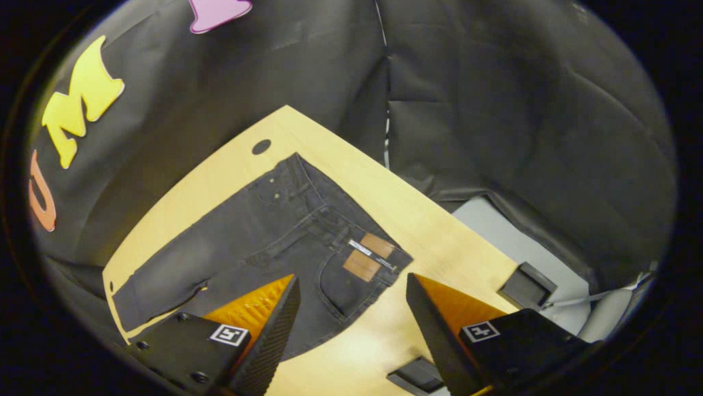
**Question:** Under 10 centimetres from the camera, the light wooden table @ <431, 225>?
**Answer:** no

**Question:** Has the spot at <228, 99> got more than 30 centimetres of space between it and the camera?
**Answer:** yes

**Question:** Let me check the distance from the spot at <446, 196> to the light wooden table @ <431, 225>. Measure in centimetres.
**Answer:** 94.9 centimetres

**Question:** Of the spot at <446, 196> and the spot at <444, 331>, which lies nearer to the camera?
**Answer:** the spot at <444, 331>

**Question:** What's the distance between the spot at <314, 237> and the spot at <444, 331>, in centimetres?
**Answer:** 25.3 centimetres

